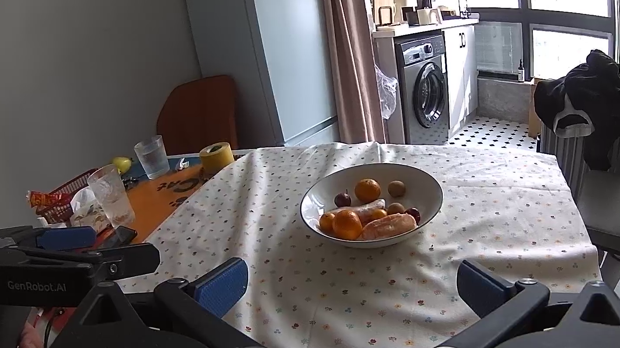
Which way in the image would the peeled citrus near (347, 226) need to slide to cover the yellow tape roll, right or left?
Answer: left
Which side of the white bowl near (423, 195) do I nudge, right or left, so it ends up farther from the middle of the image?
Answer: left
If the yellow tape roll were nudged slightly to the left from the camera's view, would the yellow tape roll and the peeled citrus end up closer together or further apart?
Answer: further apart
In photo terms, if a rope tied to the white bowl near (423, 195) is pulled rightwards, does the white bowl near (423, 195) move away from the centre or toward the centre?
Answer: away from the centre
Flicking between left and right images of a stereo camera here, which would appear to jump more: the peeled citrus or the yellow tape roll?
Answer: the peeled citrus
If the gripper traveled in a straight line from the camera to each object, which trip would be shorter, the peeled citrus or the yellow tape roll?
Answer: the peeled citrus
